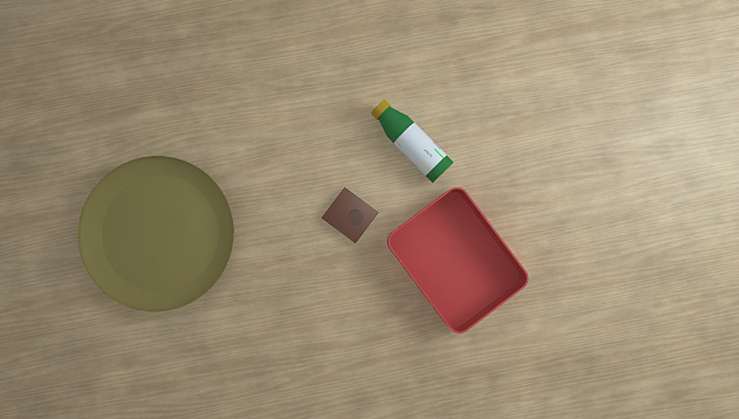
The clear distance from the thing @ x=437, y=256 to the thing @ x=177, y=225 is 0.23 m.
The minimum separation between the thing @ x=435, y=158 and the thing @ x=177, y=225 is 0.25 m.
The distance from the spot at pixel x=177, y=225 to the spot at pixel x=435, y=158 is 0.40 m.
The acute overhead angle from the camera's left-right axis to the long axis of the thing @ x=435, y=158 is 46°.
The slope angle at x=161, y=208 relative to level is 0°.
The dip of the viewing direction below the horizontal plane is 87°.
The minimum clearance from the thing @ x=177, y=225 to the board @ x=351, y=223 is 0.13 m.
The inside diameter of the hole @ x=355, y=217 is 0.02 m.
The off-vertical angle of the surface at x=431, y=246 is 90°.
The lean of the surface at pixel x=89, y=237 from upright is 64°.
